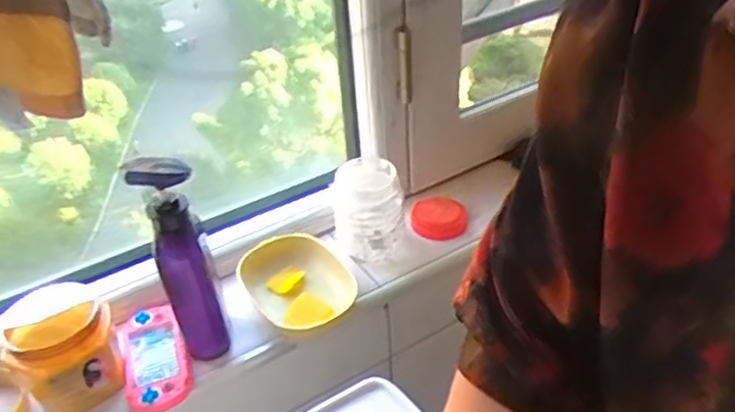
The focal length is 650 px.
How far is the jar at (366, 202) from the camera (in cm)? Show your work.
Edges: (366, 157), (366, 261)
Actual size ≈ 12.6 cm
Size in pixels = 261 - 157 = 104 px
Depth = focal length · actual size / size in pixels = 650 · 12.6 / 104 = 78.8 cm
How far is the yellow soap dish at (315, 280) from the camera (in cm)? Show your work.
Edges: (272, 237), (325, 323)
Actual size ≈ 11.7 cm
Size in pixels = √((325 - 272)² + (323 - 237)²) = 101 px
Depth = focal length · actual size / size in pixels = 650 · 11.7 / 101 = 75.3 cm
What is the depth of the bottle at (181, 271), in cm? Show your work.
Edges: (150, 156), (223, 354)
Actual size ≈ 20.4 cm
Size in pixels = √((223 - 150)² + (354 - 156)²) = 211 px
Depth = focal length · actual size / size in pixels = 650 · 20.4 / 211 = 62.8 cm
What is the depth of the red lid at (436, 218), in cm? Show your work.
Edges: (409, 217), (469, 217)
Actual size ≈ 7.6 cm
Size in pixels = 469 - 409 = 60 px
Depth = focal length · actual size / size in pixels = 650 · 7.6 / 60 = 82.3 cm
